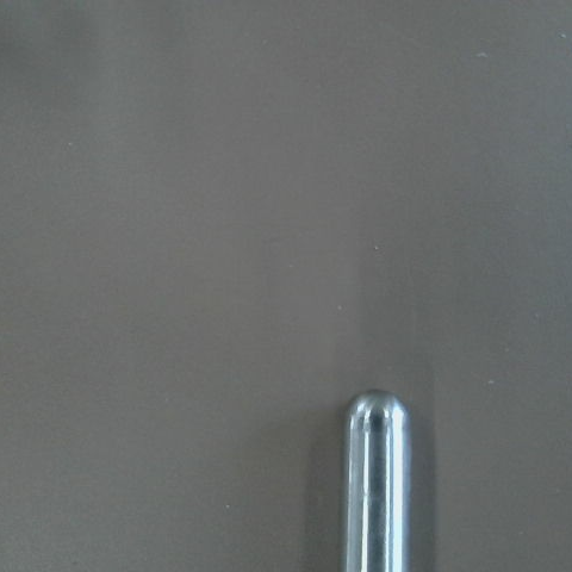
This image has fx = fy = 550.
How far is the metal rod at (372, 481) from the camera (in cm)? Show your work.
Actual size ≈ 2.3 cm
Endpoints: (343, 481), (410, 482)
Apparent size = √((410 - 343)² + (482 - 481)²) = 67 px
Distance from the camera = focal length × actual size / apparent size = 550 × 2.3 / 67 = 18.9 cm
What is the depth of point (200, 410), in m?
0.213
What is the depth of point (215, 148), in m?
0.220
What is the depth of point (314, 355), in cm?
21.2
